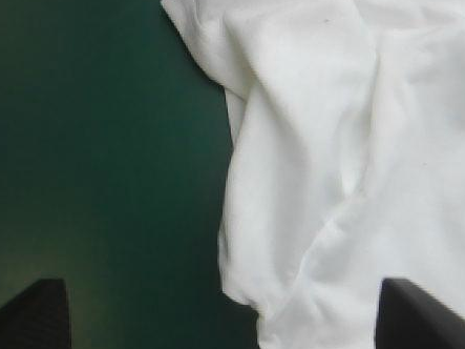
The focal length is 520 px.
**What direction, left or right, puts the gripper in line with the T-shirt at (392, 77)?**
right

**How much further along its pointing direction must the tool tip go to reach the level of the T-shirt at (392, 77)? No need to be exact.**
around 18 centimeters

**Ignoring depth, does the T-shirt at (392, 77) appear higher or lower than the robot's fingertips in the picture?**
higher

